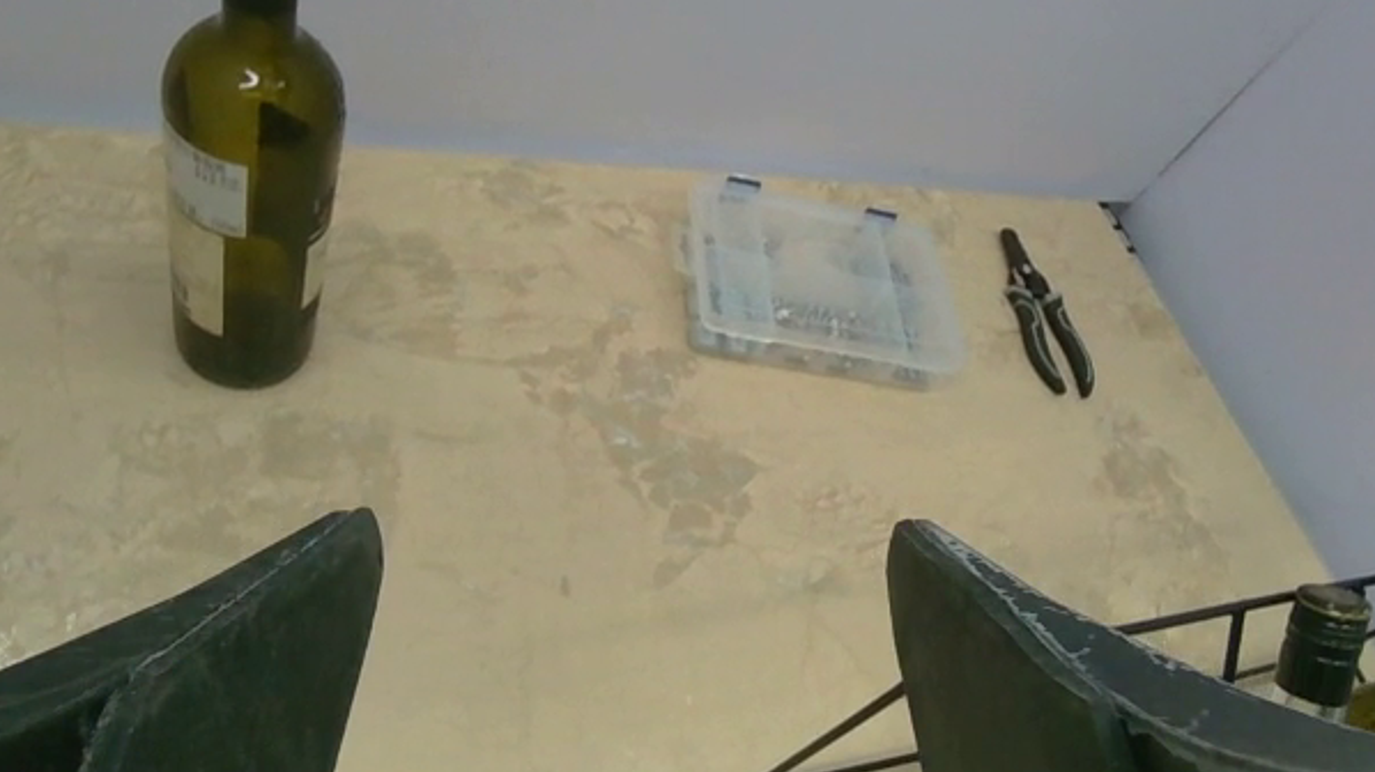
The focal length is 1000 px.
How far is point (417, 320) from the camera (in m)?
0.615
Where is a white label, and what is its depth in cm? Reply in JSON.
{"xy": [205, 180], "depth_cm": 42.3}
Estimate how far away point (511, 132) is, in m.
0.721
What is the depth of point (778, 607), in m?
0.592
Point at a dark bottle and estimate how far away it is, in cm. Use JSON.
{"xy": [251, 88], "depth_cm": 40.3}
